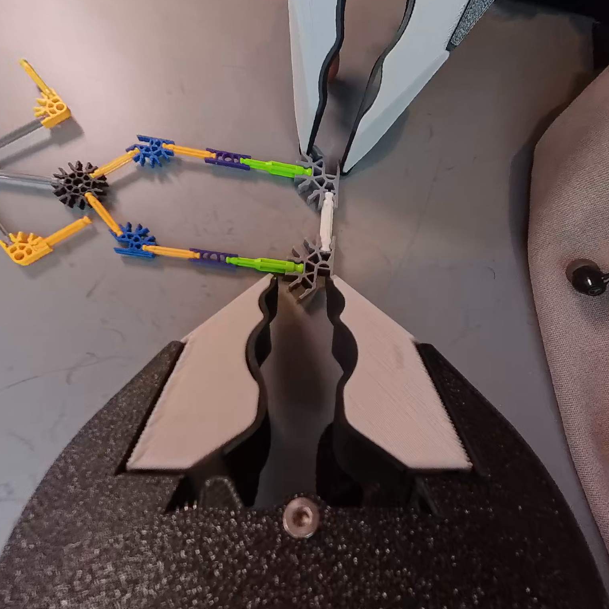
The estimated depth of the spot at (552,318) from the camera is 6.1 inches.
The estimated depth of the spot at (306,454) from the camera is 5.5 inches.
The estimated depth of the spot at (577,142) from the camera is 6.6 inches.
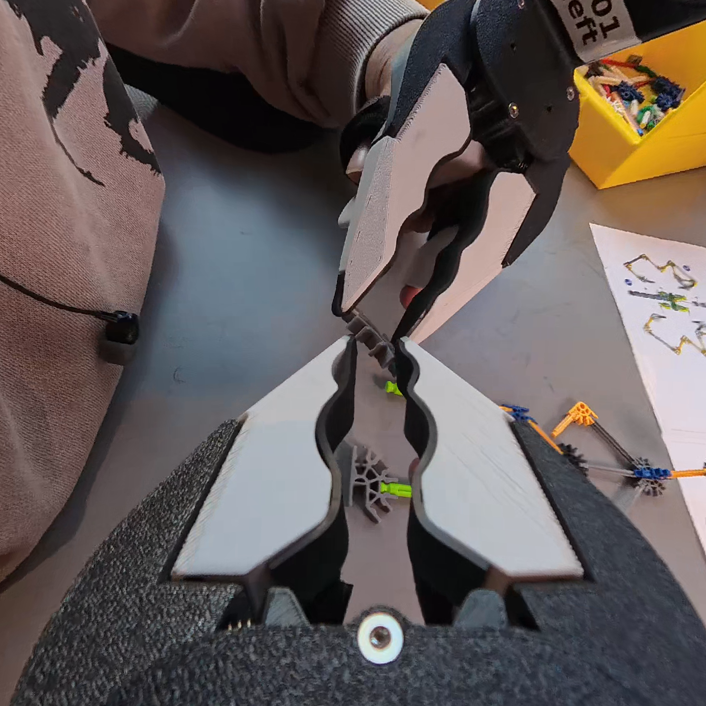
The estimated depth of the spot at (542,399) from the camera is 9.2 inches.
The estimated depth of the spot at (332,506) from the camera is 2.9 inches.
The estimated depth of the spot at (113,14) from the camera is 10.6 inches.
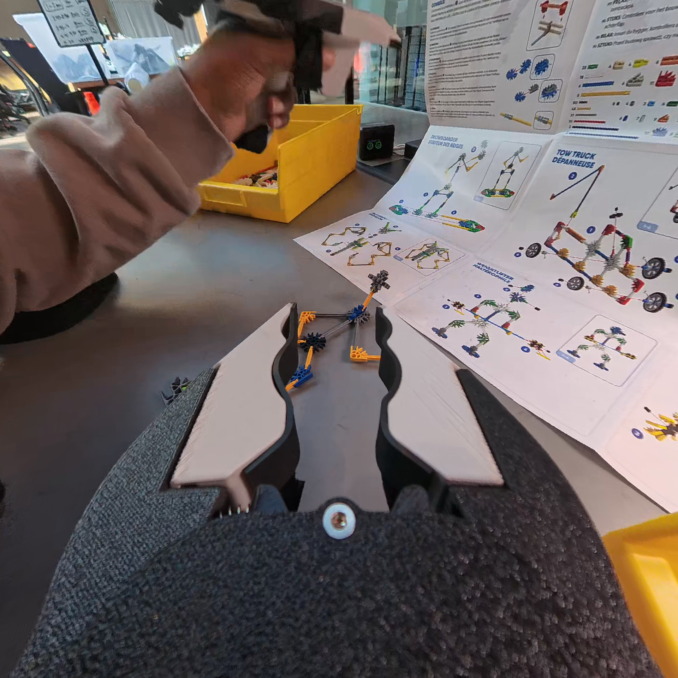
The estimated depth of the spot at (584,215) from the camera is 11.2 inches.
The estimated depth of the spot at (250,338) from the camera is 4.3 inches.
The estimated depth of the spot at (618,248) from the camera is 10.5 inches.
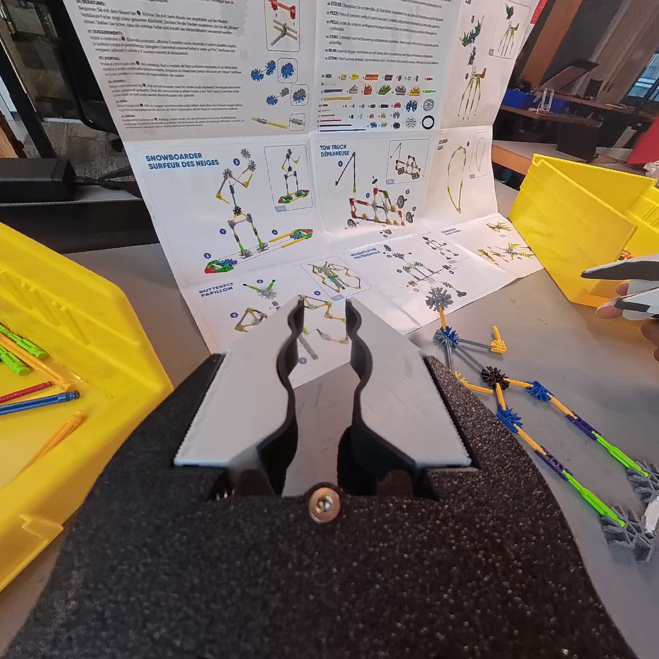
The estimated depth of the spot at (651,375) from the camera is 10.9 inches.
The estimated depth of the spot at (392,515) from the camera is 2.0 inches.
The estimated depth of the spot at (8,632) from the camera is 4.4 inches.
